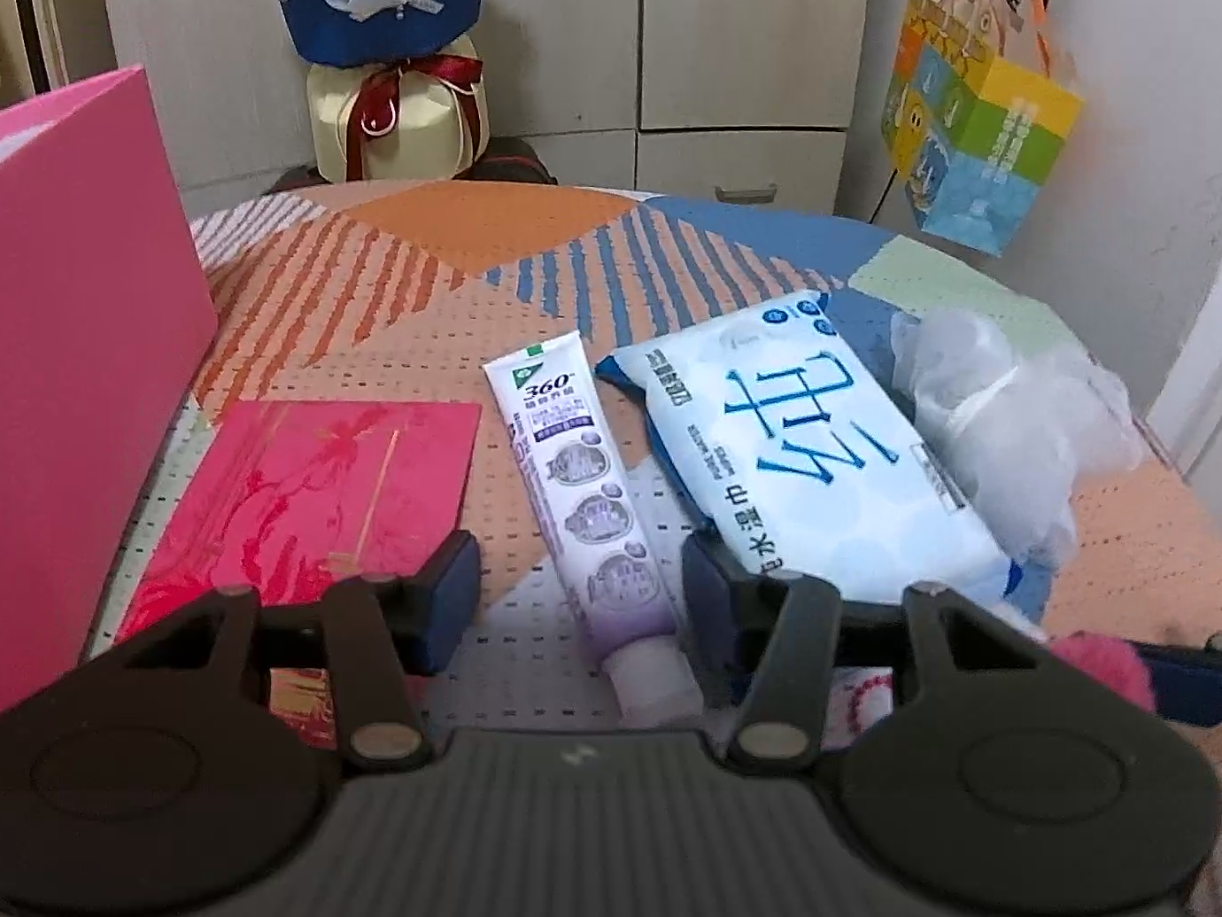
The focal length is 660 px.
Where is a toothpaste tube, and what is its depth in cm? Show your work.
Pixel: (578, 496)
Endpoints: (551, 552), (639, 522)
Apparent size = sqrt((639 - 551)^2 + (552 - 522)^2) = 93 px
Actual size ≈ 2.2 cm
Depth = focal length * actual size / apparent size = 660 * 2.2 / 93 = 15.6 cm
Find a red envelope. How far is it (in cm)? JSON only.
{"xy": [328, 496], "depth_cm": 17.4}
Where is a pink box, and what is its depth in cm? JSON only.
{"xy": [20, 398], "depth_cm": 11.9}
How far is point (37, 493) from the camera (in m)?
0.123
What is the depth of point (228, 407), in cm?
20.7
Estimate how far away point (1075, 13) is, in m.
0.416
